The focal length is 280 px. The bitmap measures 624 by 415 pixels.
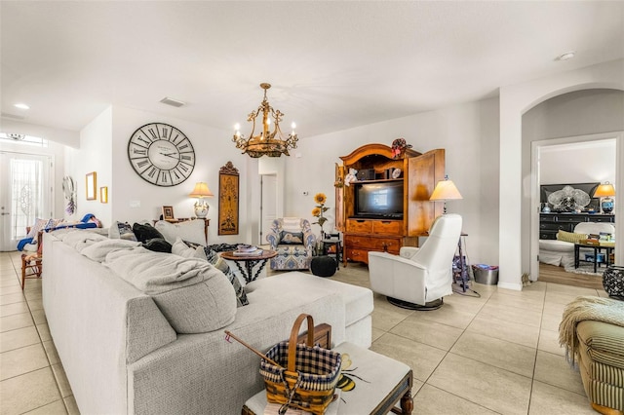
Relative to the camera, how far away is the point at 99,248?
1.61m

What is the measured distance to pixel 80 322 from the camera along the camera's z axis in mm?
1446

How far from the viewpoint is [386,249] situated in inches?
176

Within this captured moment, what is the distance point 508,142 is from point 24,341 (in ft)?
18.1

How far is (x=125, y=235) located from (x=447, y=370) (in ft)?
9.61

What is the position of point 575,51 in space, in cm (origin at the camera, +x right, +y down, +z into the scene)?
(269, -160, 288)

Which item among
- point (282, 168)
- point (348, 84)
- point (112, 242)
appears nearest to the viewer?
point (112, 242)

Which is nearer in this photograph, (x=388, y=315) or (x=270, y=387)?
(x=270, y=387)

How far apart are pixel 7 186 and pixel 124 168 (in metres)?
4.49

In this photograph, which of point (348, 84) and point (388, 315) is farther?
point (348, 84)

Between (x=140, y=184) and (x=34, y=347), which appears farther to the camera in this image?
(x=140, y=184)

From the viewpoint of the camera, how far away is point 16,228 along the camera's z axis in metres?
6.70

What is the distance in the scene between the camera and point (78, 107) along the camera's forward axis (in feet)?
15.0

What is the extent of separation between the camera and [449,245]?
2963 millimetres

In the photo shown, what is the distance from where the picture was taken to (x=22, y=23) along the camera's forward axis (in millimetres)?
2457

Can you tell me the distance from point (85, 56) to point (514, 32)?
14.0 ft

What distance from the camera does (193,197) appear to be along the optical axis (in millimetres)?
5301

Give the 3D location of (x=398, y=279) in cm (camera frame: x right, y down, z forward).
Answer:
(93, 77, 304)

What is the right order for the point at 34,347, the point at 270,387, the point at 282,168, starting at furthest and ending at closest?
the point at 282,168
the point at 34,347
the point at 270,387

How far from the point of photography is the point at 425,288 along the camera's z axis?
288cm

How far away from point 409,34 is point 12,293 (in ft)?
17.8

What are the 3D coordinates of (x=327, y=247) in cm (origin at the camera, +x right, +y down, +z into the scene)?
(29, 78, 543)

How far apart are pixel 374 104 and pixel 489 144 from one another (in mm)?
1821
